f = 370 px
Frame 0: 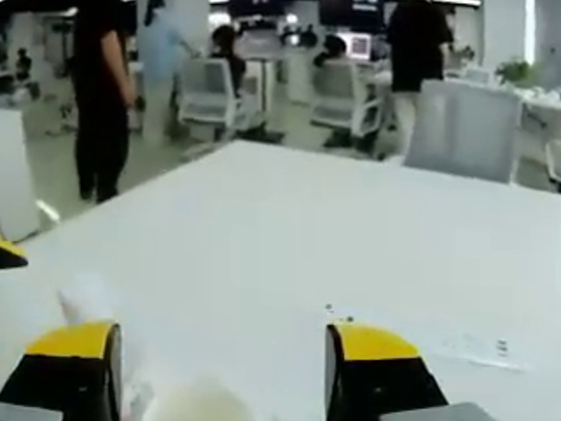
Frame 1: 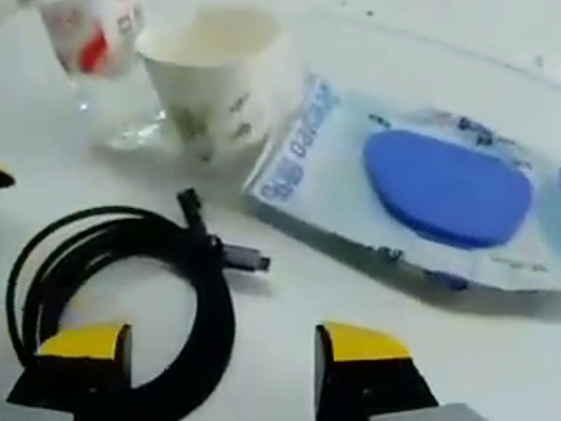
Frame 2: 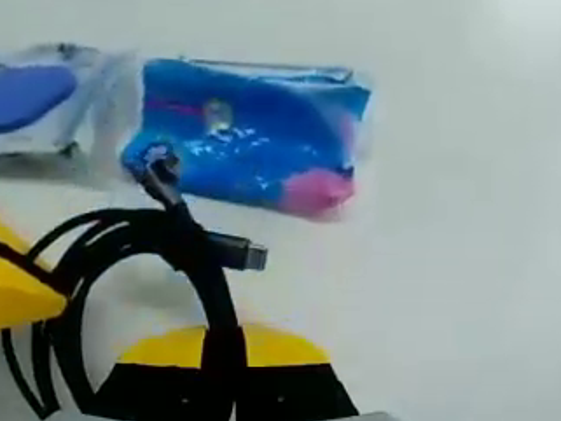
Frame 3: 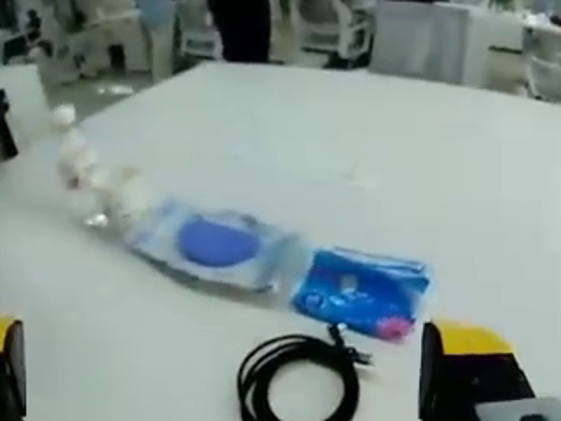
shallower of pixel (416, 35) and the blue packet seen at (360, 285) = blue packet seen at (360, 285)
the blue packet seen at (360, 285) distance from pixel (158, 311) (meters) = 0.22
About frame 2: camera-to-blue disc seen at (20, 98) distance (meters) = 0.21
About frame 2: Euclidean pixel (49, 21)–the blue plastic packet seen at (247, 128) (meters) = 0.27
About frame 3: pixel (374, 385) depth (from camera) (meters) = 0.30
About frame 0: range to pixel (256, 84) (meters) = 3.36
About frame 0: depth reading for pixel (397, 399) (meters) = 0.07
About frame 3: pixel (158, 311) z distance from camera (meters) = 0.37
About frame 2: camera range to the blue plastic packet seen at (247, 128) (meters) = 0.21
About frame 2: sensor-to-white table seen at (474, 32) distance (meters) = 0.29
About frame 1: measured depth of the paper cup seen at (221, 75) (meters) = 0.15
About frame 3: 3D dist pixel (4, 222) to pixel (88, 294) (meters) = 0.27
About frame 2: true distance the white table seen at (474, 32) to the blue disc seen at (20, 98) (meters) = 0.39
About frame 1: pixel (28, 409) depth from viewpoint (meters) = 0.05
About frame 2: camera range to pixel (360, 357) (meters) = 0.16
